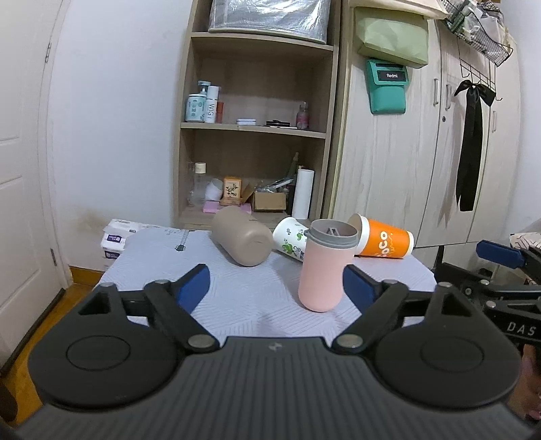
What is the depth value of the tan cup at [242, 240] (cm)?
About 38.2 cm from the camera.
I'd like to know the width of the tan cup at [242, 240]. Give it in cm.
About 7.2 cm.
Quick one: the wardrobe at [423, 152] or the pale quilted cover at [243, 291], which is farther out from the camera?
The wardrobe is the farther one.
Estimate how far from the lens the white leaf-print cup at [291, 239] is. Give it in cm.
Roughly 43.0 cm from the viewpoint.
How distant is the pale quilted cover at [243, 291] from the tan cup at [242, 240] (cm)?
~7.8 cm
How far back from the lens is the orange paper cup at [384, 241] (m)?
Roughly 0.452 m from the viewpoint.
